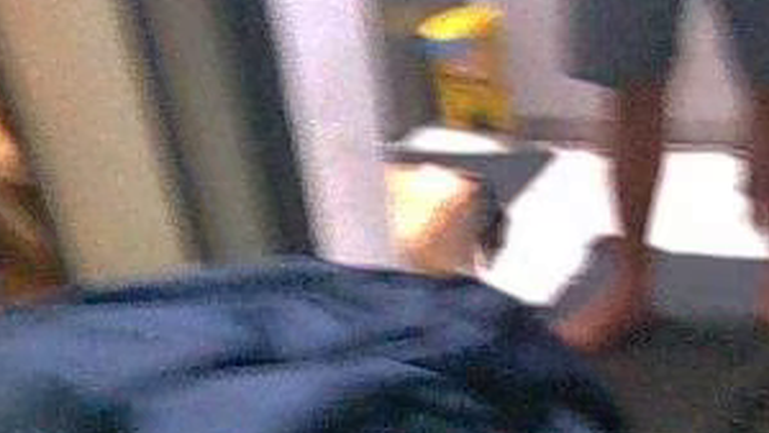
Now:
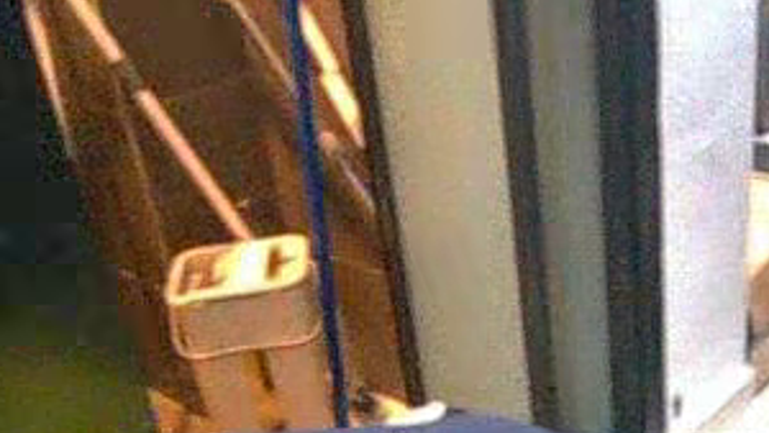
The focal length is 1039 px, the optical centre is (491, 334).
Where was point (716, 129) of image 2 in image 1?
[347, 123]
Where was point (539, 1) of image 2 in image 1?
[167, 19]
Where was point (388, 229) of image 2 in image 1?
[51, 249]
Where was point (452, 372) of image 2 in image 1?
hidden
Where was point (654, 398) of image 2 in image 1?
hidden
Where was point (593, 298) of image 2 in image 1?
hidden
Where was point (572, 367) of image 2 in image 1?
hidden
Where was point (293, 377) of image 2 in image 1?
out of view
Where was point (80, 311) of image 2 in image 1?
out of view
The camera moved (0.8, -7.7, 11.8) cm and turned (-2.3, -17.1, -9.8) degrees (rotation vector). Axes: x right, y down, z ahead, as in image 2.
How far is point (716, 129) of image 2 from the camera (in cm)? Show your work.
Same point in image 1: (347, 123)
Lens distortion: small
Without the rotation = (347, 123) rotated by (2.3, 17.1, 9.8) degrees = (701, 82)
Shift in y = 82 - 129 = -47 px
Pixels from centre = 82 - 334 = -252 px
Depth = (focal length · move down - pixels from centre · move ahead) / shift = (1039 · (-7.7) - (-252) · 11.8) / (-47) = (-8000.3 - (-2973.6)) / (-47) = -5026.7 / (-47) = 107.0 cm
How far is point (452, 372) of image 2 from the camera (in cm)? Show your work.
Same point in image 1: hidden, so can't triangulate
Depth ≈ 113.4 cm
